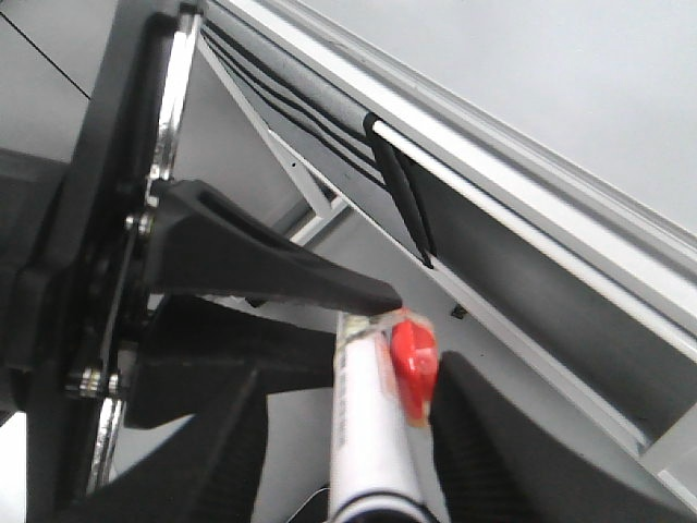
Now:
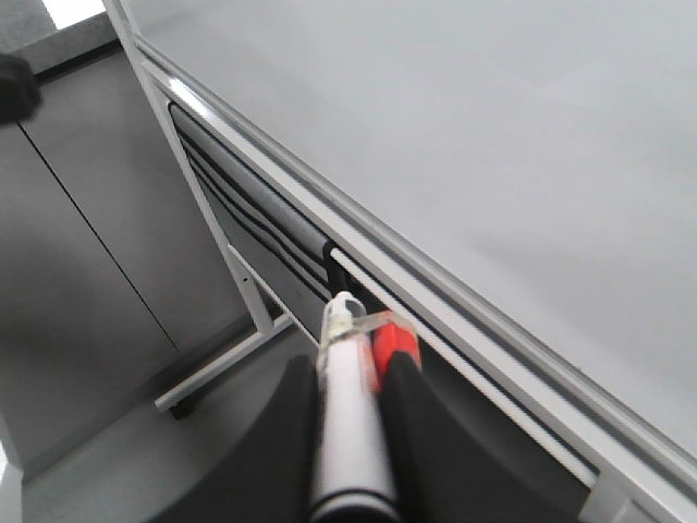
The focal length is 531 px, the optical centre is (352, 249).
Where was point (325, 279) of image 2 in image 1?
[372, 158]
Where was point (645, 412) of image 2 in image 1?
out of view
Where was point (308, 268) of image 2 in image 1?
[352, 148]
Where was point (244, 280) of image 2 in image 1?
[293, 165]
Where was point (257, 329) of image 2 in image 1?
[316, 213]
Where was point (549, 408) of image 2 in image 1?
[659, 288]
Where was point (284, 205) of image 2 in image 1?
[313, 76]
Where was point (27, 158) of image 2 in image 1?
[39, 66]
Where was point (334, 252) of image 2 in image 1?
[377, 125]
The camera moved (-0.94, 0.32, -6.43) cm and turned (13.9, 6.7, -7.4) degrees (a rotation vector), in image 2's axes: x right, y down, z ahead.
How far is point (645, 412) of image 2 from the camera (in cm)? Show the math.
Same point in image 1: out of view, so can't triangulate
Estimated depth ~ 26.0 cm
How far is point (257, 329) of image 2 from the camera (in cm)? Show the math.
Same point in image 1: (316, 213)
Lens distortion: small
Without the rotation = (316, 213) rotated by (-13.9, -6.7, 7.4) degrees = (248, 334)
Shift in x = 248 - 257 = -9 px, too small to triangulate
Estimated depth ~ 123.8 cm
